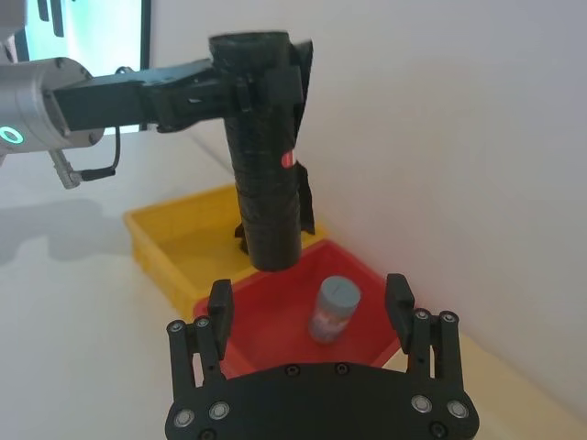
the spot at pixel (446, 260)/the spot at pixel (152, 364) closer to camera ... The spot at pixel (152, 364)
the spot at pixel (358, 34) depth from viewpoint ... 466 mm
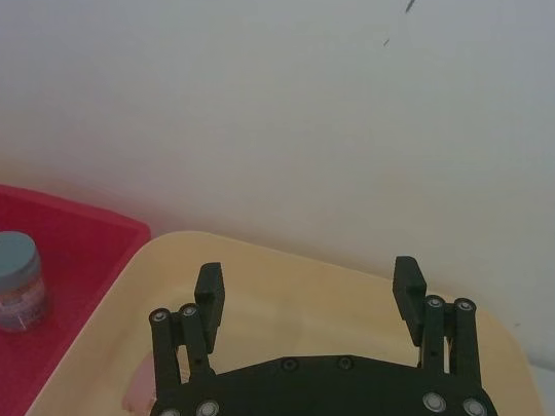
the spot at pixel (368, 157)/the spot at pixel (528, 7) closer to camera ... The spot at pixel (528, 7)
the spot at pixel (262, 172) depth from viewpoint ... 370 mm
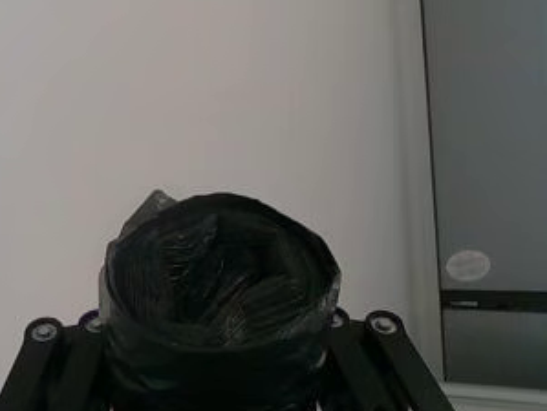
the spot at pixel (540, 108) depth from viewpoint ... 1065 mm
